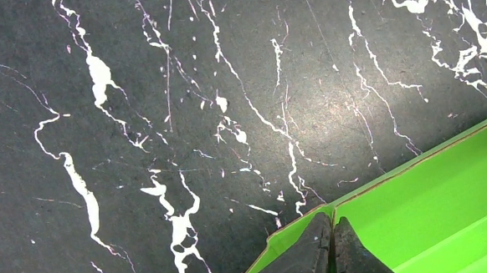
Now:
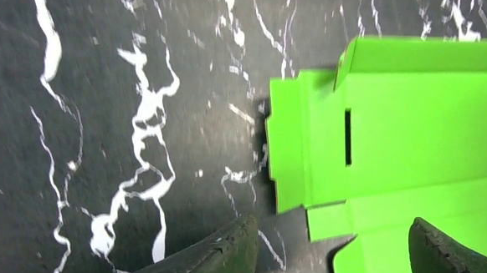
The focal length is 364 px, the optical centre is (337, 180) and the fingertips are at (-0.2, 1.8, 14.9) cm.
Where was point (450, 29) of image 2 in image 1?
[466, 36]
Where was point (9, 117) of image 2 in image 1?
out of view
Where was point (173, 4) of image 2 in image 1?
[174, 129]
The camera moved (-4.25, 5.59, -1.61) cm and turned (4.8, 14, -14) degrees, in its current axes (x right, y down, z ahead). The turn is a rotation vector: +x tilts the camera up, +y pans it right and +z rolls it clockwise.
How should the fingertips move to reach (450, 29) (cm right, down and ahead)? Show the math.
In image 1: (466, 36)
Lens distortion: small
With the camera's turn undone = (466, 36) rotated by (-4.8, -14, 14) degrees = (395, 99)
Disparity in y = 99 − 29 = 70 px
Pixels from centre = 99 − 180 = -81 px
Depth = (focal length × move down − pixels from centre × move ahead) / disparity = (364 × 5.59 − (-81) × (-1.61)) / 70 = (2034.76 − 130.41) / 70 = 1904.35 / 70 = 27.2 cm
Right of the camera ≈ 8.5 cm
Down from the camera ≈ -11.4 cm
From the fingertips = (right, down, depth) − fingertips = (8.5, -11.4, 27.2) − (-0.2, 1.8, 14.9) = (8.7, -13.2, 12.3) cm
Would the fingertips close on that exact spot? no
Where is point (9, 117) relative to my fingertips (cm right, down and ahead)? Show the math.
In image 1: out of view, so can't triangulate
Depth by eye ≈ 17.2 cm
Right of the camera ≈ -15.8 cm
Down from the camera ≈ -3.1 cm
From the fingertips = (right, down, depth) − fingertips = (-15.8, -3.1, 17.2) − (-0.2, 1.8, 14.9) = (-15.6, -4.9, 2.3) cm
Would the fingertips close on that exact spot? no
